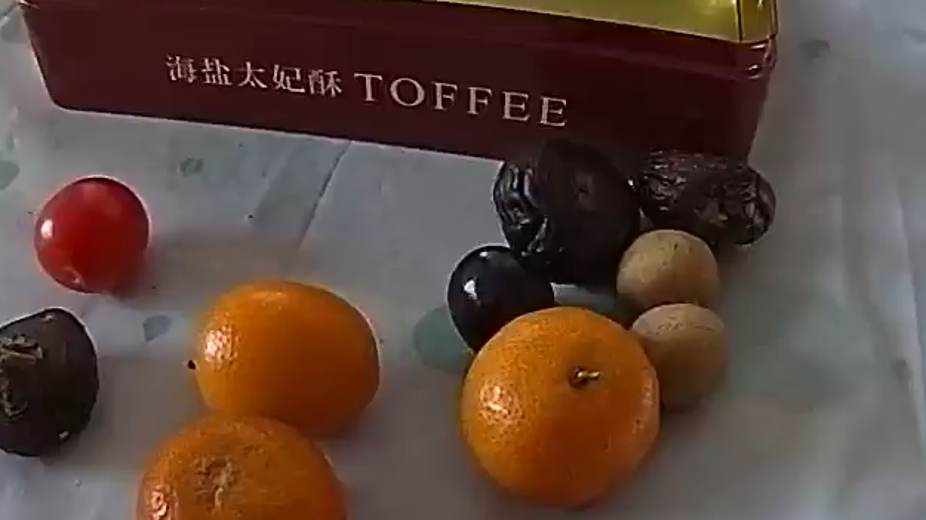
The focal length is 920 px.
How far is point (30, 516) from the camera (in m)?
0.191
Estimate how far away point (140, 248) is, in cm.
22.8
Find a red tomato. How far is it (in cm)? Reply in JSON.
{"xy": [92, 225], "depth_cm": 21.9}
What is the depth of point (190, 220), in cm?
25.0
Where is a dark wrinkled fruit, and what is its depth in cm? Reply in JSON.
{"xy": [569, 212], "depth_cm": 22.0}
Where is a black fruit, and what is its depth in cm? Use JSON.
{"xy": [34, 378], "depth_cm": 19.3}
